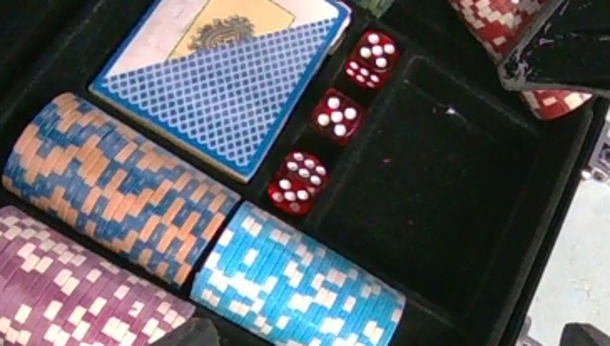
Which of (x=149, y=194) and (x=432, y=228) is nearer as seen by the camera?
(x=149, y=194)

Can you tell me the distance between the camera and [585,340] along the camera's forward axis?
123 mm

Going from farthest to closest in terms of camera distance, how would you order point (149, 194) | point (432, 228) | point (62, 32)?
point (432, 228), point (62, 32), point (149, 194)

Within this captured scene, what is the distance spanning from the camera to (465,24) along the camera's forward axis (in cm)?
31.4

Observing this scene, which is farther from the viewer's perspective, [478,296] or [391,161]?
[391,161]

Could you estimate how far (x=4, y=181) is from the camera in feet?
0.813

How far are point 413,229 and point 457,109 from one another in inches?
2.45

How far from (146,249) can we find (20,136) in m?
0.052

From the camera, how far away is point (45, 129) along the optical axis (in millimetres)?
242

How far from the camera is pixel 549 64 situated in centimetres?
27.4

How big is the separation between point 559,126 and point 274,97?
0.417 ft

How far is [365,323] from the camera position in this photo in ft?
0.792

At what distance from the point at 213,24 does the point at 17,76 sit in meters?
0.073

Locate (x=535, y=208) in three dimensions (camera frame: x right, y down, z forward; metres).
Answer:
(0.096, 0.014, 0.289)

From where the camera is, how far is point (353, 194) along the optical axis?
0.301 meters

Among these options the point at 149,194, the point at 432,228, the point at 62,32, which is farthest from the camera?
the point at 432,228

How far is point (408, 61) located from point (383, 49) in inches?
0.49

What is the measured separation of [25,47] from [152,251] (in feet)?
0.267

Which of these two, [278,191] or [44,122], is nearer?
[44,122]

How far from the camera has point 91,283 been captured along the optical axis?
22.8cm

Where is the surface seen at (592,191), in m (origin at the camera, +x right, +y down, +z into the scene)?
(0.145, 0.009, 0.349)

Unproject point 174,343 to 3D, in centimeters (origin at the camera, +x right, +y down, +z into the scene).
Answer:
(-2.3, 3.0, 12.8)

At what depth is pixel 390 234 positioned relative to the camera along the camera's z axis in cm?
30.0
